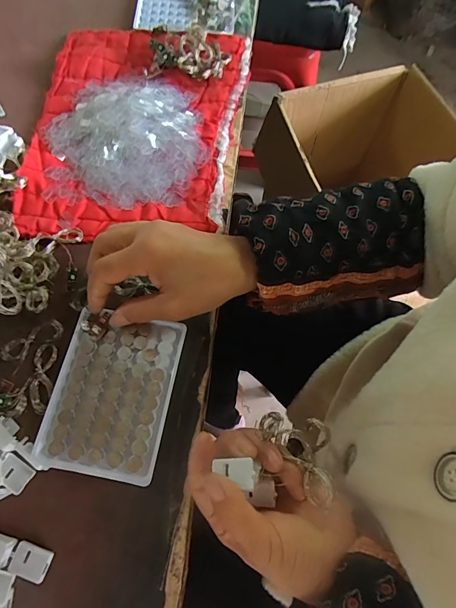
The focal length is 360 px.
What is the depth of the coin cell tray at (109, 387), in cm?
29.8
